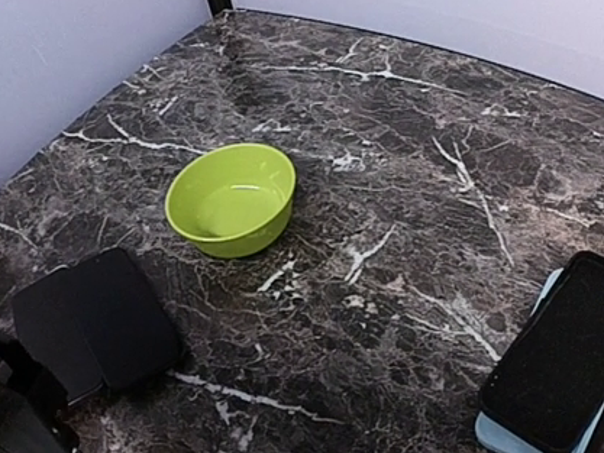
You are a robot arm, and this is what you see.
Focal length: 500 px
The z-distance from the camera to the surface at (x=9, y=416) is 14.2 cm.
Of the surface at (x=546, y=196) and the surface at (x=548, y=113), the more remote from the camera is the surface at (x=548, y=113).
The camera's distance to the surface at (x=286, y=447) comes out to 31.5 cm.
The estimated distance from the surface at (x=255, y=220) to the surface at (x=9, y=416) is 30.9 cm.
